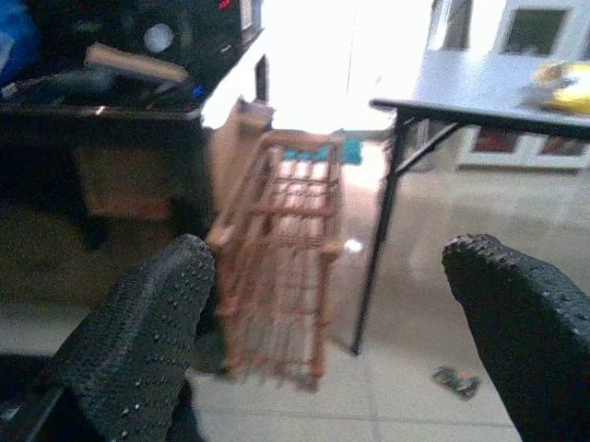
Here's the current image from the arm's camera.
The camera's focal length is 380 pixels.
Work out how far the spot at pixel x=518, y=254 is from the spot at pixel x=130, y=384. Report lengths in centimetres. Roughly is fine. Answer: 8 cm
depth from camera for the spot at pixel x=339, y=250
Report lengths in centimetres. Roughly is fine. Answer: 65 cm
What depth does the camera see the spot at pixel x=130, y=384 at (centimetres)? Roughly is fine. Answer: 6 cm
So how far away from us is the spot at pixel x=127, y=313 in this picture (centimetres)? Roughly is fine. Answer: 6 cm
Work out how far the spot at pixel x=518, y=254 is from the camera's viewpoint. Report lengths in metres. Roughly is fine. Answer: 0.08 m
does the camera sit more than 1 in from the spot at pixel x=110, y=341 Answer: Yes
